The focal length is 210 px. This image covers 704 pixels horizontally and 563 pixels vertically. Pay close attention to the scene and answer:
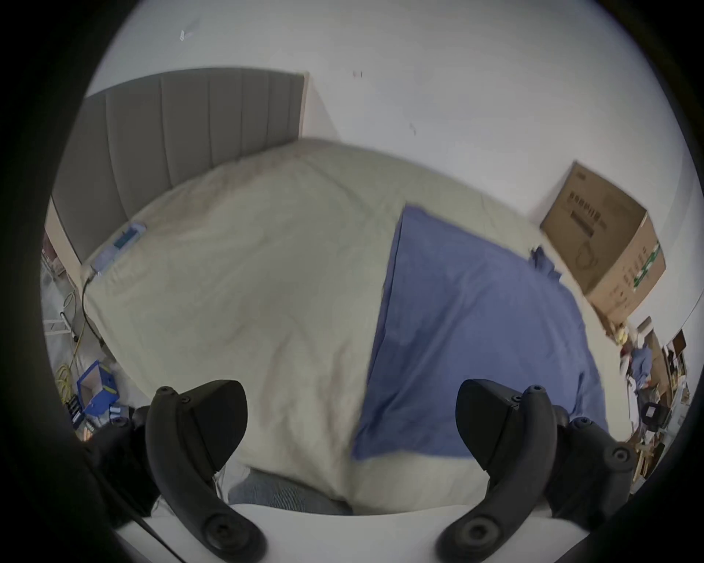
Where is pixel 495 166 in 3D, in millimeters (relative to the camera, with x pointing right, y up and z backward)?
(732, 595, -796)

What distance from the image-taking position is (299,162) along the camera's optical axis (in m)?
0.599

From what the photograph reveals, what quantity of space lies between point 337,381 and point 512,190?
124.7 centimetres

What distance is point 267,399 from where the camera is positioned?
0.550ft

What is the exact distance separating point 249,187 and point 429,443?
1.909 ft

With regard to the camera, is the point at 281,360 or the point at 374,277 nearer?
the point at 281,360

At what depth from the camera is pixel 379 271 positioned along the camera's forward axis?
0.316 metres

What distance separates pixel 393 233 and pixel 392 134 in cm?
80.5

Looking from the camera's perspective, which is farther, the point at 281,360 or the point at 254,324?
the point at 254,324

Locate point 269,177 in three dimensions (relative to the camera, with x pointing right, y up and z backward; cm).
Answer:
(-22.1, 28.0, -48.3)

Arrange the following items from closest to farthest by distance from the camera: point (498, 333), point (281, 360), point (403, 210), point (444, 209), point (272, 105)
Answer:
point (281, 360) → point (498, 333) → point (403, 210) → point (444, 209) → point (272, 105)

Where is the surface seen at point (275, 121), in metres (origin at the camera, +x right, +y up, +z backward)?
(-0.329, 0.684, -0.675)

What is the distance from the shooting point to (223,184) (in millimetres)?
431

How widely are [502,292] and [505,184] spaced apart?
89.4 cm

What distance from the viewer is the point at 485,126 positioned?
0.677 m

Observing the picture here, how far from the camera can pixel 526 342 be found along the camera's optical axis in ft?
0.902

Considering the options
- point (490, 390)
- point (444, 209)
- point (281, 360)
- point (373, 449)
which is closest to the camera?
point (490, 390)

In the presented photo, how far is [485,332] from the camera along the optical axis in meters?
0.274

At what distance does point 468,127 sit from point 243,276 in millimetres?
1119

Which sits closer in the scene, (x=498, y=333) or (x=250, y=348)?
(x=250, y=348)

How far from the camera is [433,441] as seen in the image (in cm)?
16.4

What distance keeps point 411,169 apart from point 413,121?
0.297 metres

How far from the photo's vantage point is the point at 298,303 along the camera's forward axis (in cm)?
24.9
